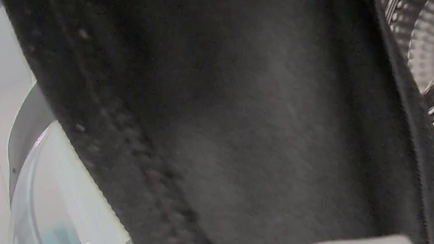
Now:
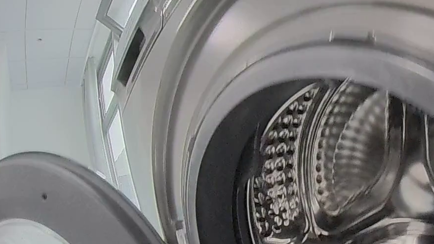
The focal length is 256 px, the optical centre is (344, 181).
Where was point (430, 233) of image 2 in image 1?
out of view
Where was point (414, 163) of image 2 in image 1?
out of view
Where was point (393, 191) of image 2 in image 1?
out of view
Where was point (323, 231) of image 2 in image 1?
hidden
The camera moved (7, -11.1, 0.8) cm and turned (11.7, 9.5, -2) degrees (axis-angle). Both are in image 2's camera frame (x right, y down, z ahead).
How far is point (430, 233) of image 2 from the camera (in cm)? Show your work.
Same point in image 1: out of view, so can't triangulate
Depth ≈ 40.7 cm
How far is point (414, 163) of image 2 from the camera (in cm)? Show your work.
Same point in image 1: out of view, so can't triangulate
Depth ≈ 38.7 cm
